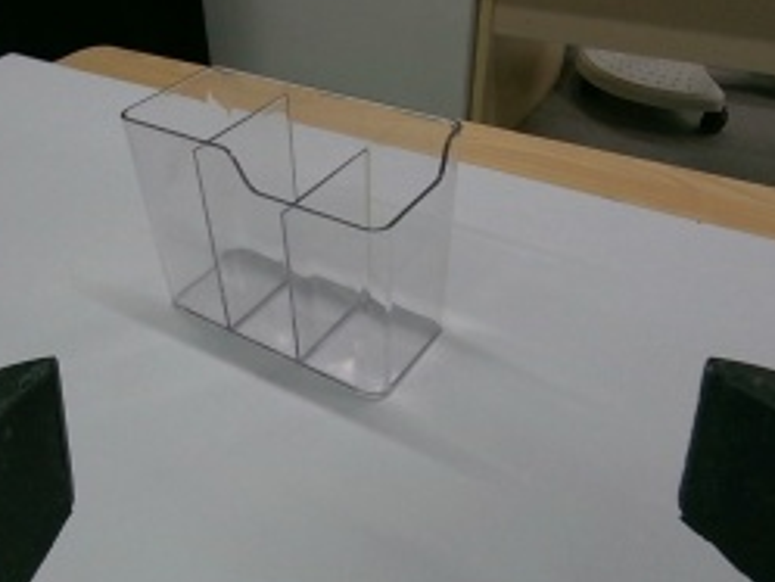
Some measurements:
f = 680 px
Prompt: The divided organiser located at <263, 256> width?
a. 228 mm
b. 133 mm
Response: b. 133 mm

